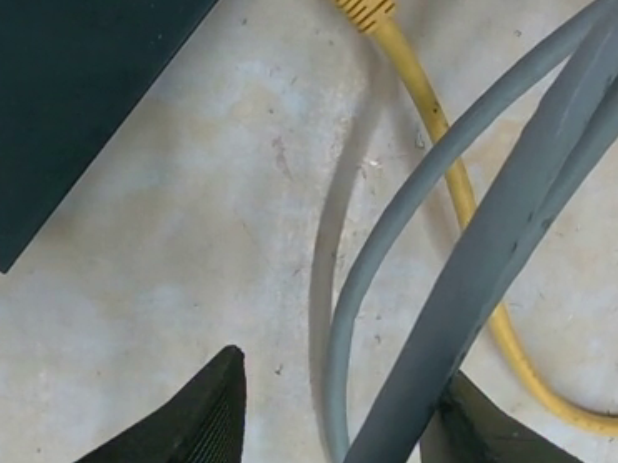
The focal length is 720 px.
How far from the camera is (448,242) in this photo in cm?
20.9

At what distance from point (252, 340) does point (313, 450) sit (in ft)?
0.138

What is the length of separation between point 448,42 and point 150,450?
14.2 cm

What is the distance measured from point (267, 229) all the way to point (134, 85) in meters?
0.056

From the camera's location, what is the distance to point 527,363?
217mm

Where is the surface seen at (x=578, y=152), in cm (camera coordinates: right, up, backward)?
(4.3, 1.3, -11.4)

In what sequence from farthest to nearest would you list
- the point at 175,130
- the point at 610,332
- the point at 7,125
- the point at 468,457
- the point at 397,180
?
the point at 610,332, the point at 397,180, the point at 175,130, the point at 7,125, the point at 468,457

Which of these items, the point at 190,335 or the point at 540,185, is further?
the point at 190,335

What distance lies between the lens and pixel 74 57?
146mm

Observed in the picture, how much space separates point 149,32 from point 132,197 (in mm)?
46

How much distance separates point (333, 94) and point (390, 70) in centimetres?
1.7

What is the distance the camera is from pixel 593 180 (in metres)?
0.219

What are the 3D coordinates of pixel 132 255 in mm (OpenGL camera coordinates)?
(-44, -6, -184)

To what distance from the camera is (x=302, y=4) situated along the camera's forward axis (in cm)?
18.2

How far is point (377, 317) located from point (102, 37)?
10.8cm

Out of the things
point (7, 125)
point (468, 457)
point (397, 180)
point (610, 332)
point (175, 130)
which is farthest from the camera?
point (610, 332)

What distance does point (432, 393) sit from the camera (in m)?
0.109

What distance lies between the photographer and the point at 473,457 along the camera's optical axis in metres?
0.089

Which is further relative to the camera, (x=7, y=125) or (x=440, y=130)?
(x=440, y=130)

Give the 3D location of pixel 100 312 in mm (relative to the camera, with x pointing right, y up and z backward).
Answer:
(-53, -21, -185)

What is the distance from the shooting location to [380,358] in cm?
21.2

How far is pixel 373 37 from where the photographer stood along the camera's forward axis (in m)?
0.176

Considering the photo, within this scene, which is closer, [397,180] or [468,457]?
[468,457]
